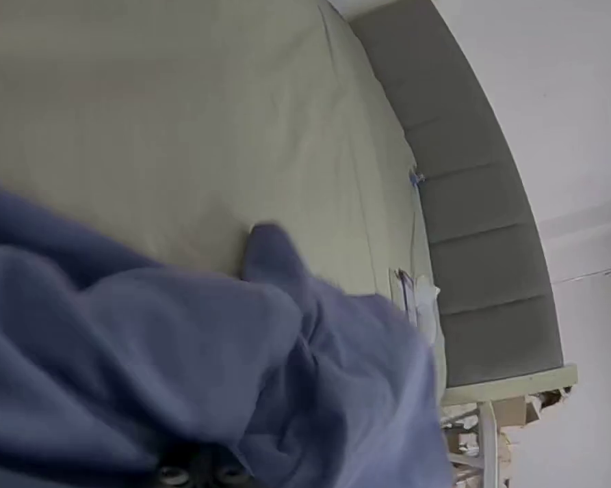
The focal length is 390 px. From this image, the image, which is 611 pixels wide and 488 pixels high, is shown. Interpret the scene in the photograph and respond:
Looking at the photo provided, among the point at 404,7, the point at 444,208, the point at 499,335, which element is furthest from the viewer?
the point at 404,7

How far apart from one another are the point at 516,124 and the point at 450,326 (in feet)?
4.445

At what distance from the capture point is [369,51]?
43.18 inches

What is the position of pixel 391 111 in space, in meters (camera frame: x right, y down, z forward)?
(0.238, -0.348, 0.999)

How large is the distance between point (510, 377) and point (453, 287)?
23.9cm

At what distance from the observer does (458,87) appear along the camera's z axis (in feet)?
3.276

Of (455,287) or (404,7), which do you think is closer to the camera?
(455,287)

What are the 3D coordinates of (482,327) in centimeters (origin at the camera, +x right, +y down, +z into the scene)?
(40.4, 17.4, 81.9)

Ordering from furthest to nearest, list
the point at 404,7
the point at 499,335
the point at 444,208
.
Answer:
the point at 404,7 → the point at 444,208 → the point at 499,335

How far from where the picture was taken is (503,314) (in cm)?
81.5

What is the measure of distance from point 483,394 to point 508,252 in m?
0.318

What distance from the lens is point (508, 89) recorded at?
1589 mm

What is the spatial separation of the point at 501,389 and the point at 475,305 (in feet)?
0.633

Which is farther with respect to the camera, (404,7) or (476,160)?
(404,7)

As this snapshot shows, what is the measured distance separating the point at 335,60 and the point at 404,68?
49.0 cm

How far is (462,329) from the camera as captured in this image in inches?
32.59

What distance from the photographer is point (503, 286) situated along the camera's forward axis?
0.834m

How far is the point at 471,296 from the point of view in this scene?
0.845 meters

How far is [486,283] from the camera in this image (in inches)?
33.25

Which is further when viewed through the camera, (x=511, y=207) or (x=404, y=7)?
(x=404, y=7)

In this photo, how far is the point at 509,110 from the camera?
1666 mm

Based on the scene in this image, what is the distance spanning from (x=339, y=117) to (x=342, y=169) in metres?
0.106

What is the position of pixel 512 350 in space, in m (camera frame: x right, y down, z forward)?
(0.472, 0.218, 0.788)
